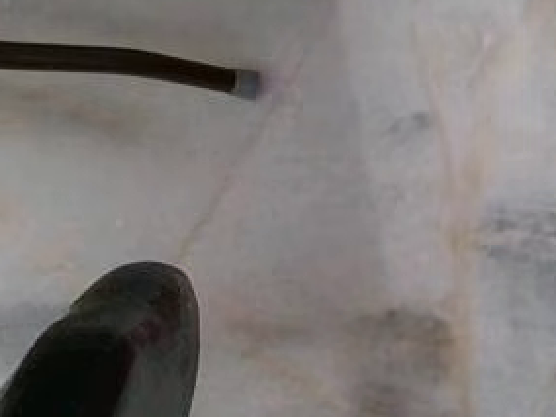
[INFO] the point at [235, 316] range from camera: 67.2 centimeters
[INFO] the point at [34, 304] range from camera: 70.0 centimeters
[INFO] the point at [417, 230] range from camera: 66.6 centimeters
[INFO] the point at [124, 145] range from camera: 72.2 centimeters
